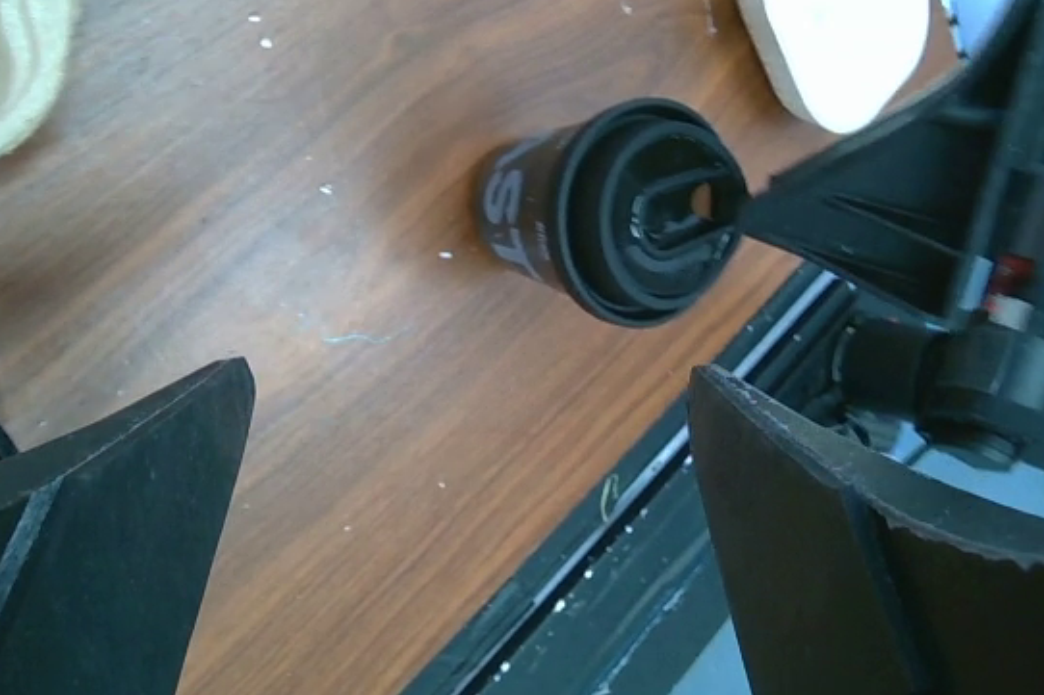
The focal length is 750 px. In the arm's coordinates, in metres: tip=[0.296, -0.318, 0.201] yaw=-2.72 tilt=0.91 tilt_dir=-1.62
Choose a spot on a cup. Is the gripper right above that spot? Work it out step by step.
Cup: pixel (613, 210)
Where the gripper would land: (253, 285)
Error right in the image ≈ 0.105 m
Error up in the image ≈ 0.032 m
Image right, in the arm's axes = (cos(yaw), sin(yaw)) = (cos(-2.72), sin(-2.72)) = (-0.912, -0.409)
Image up, in the arm's axes = (-sin(yaw), cos(yaw)) = (0.409, -0.912)
Move = error right × image right + error up × image up = 0.105 × (-0.912, -0.409) + 0.032 × (0.409, -0.912) = (-0.083, -0.072) m
Target = tip + move = (0.296, -0.318) + (-0.083, -0.072) = (0.213, -0.390) m
Distance to move = √((-0.083)² + (-0.072)²) = 0.110 m
Lined up (within 0.02 m)? 0.110 ≥ 0.02, so no
